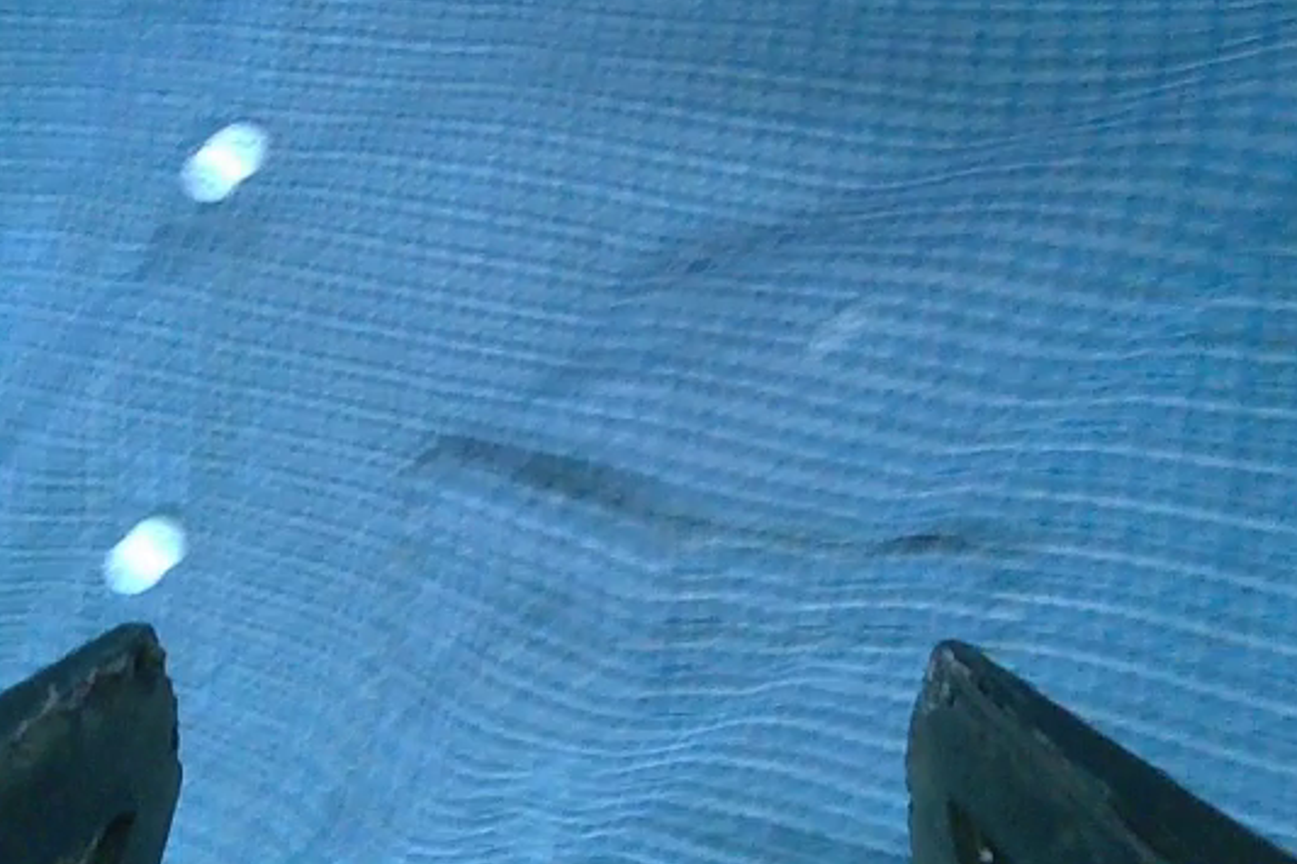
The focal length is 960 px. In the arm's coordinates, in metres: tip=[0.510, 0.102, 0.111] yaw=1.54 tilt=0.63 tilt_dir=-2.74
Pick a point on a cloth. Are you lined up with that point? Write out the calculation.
Cloth: at (728, 254)
Going straight down, the gripper lands at: (681, 557)
Gap right in the image ≈ 0.011 m
Gap up in the image ≈ 0.053 m
Image right, in the arm's axes = (cos(yaw), sin(yaw)) = (cos(1.54), sin(1.54)) = (0.031, 1.000)
Image up, in the arm's axes = (-sin(yaw), cos(yaw)) = (-1.000, 0.031)
Move = gap right × image right + gap up × image up = 0.011 × (0.031, 1.000) + 0.053 × (-1.000, 0.031) = (-0.053, 0.013) m
Target = tip + move = (0.510, 0.102) + (-0.053, 0.013) = (0.457, 0.115) m
Length of the move = √((-0.053)² + 0.013²) = 0.055 m
Lined up (within 0.02 m)? 0.055 ≥ 0.02, so no
